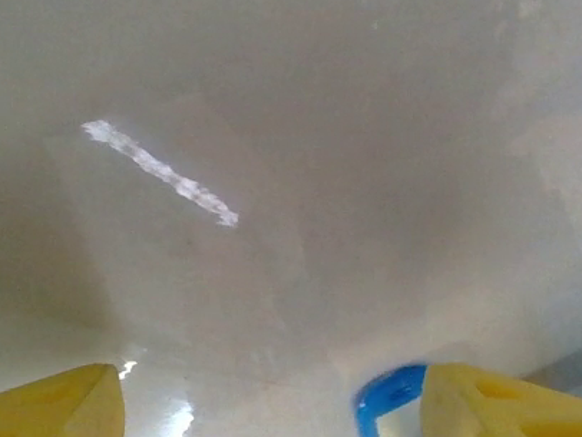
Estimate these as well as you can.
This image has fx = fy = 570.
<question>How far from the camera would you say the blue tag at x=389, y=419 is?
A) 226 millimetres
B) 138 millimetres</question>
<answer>B</answer>
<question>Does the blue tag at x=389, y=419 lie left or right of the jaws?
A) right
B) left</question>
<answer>A</answer>
